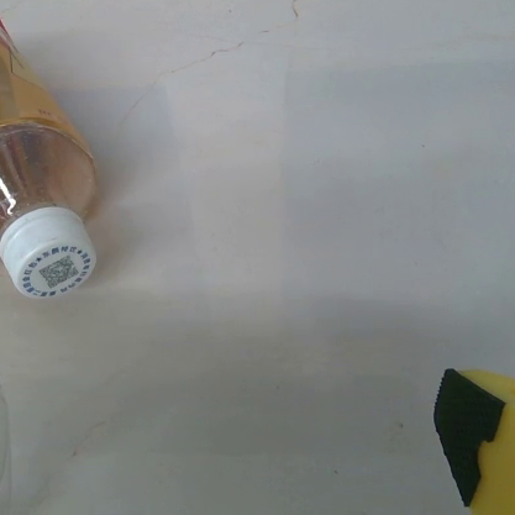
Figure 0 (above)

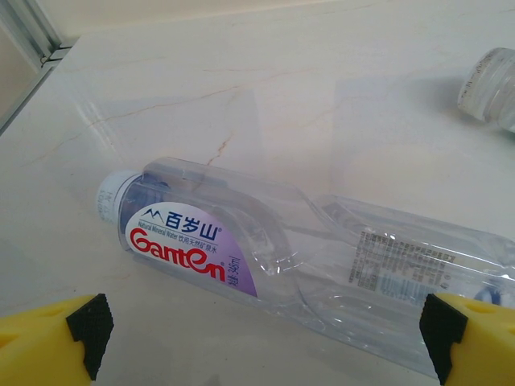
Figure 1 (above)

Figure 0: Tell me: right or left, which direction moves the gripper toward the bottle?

Left

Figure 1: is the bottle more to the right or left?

Right

